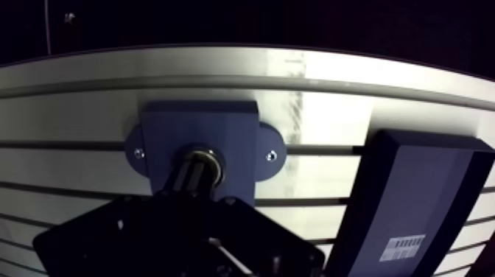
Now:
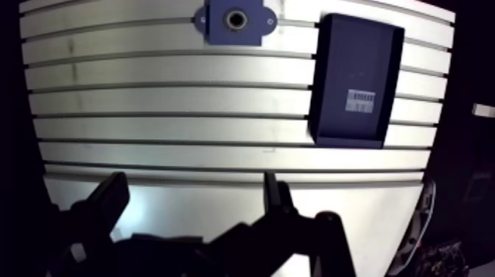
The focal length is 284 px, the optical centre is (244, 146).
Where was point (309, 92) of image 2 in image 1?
[330, 245]
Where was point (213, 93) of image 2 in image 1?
hidden
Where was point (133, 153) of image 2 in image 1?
out of view
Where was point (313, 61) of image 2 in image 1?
[342, 207]
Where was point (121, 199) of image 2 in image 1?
moved
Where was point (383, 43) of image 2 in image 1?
[456, 168]
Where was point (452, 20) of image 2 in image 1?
out of view
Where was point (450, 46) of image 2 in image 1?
out of view
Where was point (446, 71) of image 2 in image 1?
out of view
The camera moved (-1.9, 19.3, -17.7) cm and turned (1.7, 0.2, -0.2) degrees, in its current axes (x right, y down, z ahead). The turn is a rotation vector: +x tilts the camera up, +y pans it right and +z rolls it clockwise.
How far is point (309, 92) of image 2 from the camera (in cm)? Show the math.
Match in image 1: (330, 245)
Lens distortion: too large to triangulate
Depth ~ 43.4 cm
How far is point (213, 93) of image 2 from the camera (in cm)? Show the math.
Match in image 1: hidden, so can't triangulate
Depth ~ 43.3 cm
